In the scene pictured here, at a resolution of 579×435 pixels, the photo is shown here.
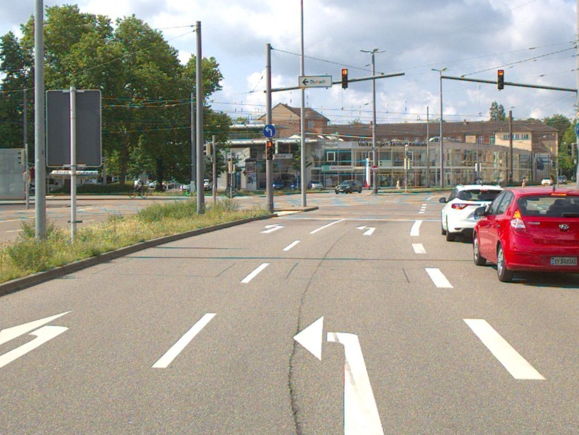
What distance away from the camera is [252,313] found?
32.3 ft

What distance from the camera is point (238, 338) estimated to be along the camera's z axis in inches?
328

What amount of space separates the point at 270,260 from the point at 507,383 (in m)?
9.75

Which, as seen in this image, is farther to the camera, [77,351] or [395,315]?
[395,315]

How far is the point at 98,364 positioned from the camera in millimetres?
7196

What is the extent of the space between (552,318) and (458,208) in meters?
12.3

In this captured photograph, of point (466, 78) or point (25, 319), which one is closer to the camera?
point (25, 319)

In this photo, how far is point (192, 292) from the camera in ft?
38.4

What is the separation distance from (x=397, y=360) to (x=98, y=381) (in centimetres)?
254

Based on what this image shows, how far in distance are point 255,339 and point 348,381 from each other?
1.93 metres

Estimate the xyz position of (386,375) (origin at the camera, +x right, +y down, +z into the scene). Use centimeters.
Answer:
(78, 120, 697)

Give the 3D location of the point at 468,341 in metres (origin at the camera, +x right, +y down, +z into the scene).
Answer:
(1.74, 1.15, 8.42)

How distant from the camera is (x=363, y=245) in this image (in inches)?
790

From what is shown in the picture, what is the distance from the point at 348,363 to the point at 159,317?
3.02 meters

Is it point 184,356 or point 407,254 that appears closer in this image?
point 184,356

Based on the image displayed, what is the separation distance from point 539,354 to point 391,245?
12.3 metres

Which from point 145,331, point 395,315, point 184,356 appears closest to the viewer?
point 184,356

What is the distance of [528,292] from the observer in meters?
12.2

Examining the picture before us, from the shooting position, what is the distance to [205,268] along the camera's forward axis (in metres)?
14.6

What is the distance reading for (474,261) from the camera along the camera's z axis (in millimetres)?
16777

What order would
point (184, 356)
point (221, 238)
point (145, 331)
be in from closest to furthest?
point (184, 356) < point (145, 331) < point (221, 238)

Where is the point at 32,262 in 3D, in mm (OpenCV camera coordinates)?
(-3965, 662, 13336)

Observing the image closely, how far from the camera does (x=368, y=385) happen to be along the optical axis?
6589 mm
